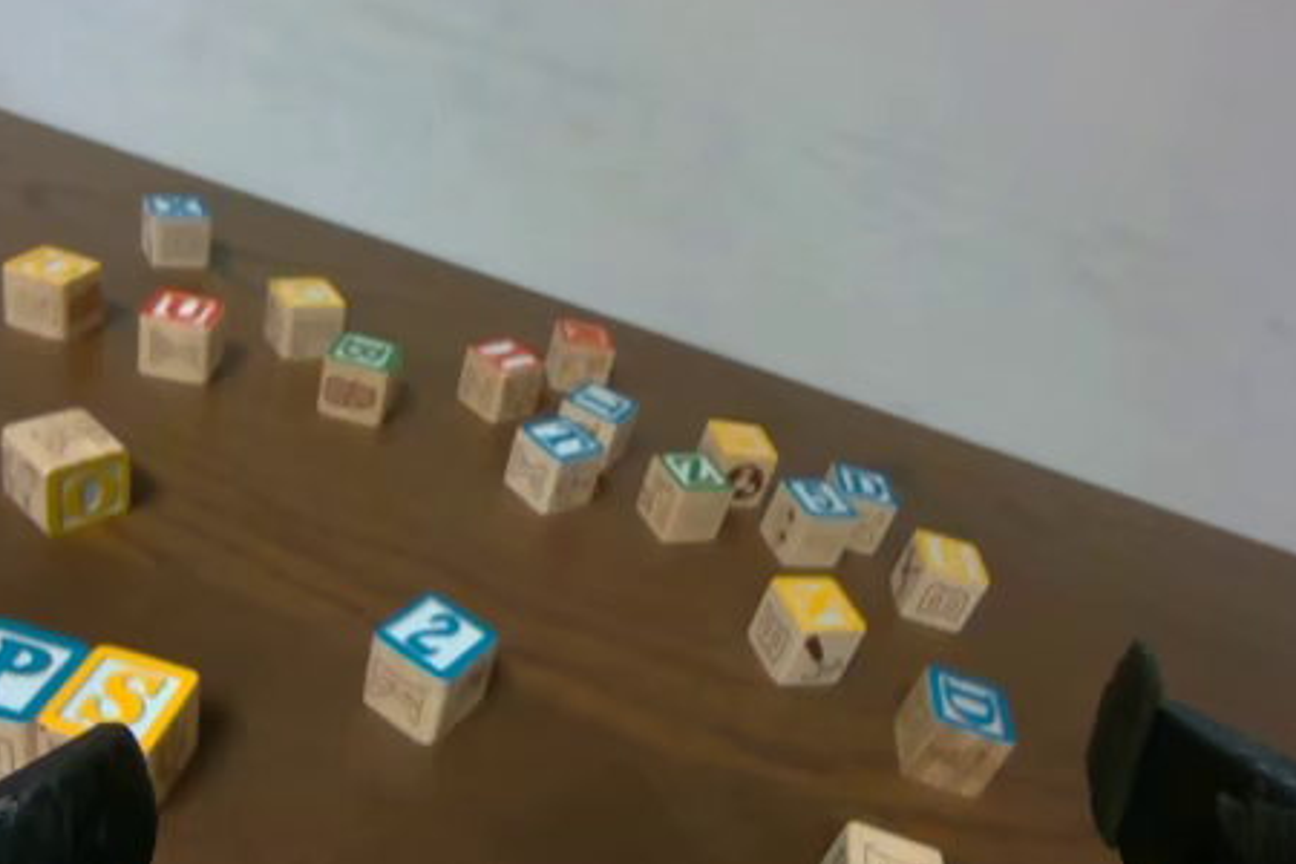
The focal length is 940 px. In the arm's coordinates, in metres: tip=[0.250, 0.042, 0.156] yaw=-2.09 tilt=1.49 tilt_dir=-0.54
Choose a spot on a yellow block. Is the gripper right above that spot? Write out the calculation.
Yellow block: at (819, 603)
Spot straight below the gripper: below the picture
Offset right in the picture ≈ 0.117 m
Offset up in the picture ≈ 0.225 m
Picture right, in the arm's axes = (cos(yaw), sin(yaw)) = (cos(-2.09), sin(-2.09)) = (-0.496, -0.868)
Picture up, in the arm's axes = (-sin(yaw), cos(yaw)) = (0.868, -0.496)
Move = offset right × picture right + offset up × picture up = 0.117 × (-0.496, -0.868) + 0.225 × (0.868, -0.496) = (0.137, -0.213) m
New position = tip + move = (0.250, 0.042) + (0.137, -0.213) = (0.387, -0.171) m
Distance to move = √(0.137² + (-0.213)²) = 0.253 m
Lined up (within 0.02 m)? 0.253 ≥ 0.02, so no
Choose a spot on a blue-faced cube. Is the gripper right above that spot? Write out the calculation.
Blue-faced cube: at (433, 643)
Spot straight below the gripper: below the picture
Offset right in the picture ≈ -0.023 m
Offset up in the picture ≈ 0.160 m
Picture right, in the arm's axes = (cos(yaw), sin(yaw)) = (cos(-2.09), sin(-2.09)) = (-0.496, -0.868)
Picture up, in the arm's axes = (-sin(yaw), cos(yaw)) = (0.868, -0.496)
Move = offset right × picture right + offset up × picture up = -0.023 × (-0.496, -0.868) + 0.160 × (0.868, -0.496) = (0.150, -0.059) m
New position = tip + move = (0.250, 0.042) + (0.150, -0.059) = (0.400, -0.017) m
Distance to move = √(0.150² + (-0.059)²) = 0.161 m
Lined up (within 0.02 m)? 0.161 ≥ 0.02, so no
